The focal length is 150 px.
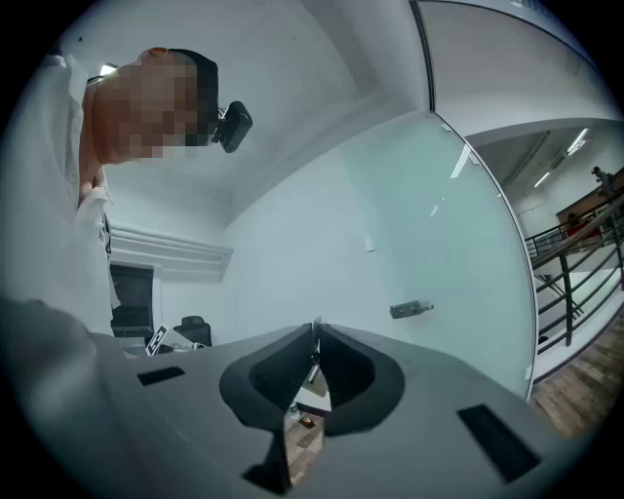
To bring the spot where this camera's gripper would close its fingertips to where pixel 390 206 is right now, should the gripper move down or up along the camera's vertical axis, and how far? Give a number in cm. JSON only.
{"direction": "up", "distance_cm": 32.6}

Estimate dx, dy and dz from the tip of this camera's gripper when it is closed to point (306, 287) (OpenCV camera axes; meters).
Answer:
(-0.047, 0.233, 1.003)

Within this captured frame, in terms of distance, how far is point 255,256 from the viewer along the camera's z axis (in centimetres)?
157.4

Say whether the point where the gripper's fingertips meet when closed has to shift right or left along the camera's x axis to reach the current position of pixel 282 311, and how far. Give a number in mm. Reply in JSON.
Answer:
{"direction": "left", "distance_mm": 265}

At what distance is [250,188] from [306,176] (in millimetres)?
1323

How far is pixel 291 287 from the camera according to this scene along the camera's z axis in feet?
3.924

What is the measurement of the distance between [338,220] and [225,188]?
2.667m

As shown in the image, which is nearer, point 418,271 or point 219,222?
point 418,271

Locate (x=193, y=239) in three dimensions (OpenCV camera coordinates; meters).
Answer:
(-1.799, -0.161, 1.840)

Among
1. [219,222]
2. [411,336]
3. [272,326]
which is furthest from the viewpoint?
[219,222]

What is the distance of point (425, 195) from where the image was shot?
0.724m

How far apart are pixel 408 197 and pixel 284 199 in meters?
1.159

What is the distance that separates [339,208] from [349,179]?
254mm

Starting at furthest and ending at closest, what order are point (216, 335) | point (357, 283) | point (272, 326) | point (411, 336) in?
point (216, 335) → point (272, 326) → point (357, 283) → point (411, 336)

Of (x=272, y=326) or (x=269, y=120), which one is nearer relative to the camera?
(x=272, y=326)

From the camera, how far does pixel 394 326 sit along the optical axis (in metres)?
0.692

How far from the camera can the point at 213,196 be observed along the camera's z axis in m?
2.410

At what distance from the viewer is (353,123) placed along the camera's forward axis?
4.702 ft

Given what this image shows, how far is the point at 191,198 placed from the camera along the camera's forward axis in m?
2.069

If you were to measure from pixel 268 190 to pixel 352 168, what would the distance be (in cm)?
112.5

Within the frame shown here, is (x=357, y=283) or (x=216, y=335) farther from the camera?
(x=216, y=335)

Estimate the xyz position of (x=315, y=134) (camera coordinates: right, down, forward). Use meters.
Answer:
(0.023, -1.554, 1.668)

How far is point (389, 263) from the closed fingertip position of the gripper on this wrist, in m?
0.810

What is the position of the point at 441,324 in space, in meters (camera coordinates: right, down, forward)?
(0.651, 0.379, 0.563)

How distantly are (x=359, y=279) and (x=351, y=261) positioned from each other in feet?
0.417

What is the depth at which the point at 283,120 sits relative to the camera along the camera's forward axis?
1738 mm

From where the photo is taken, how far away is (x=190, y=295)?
1649 millimetres
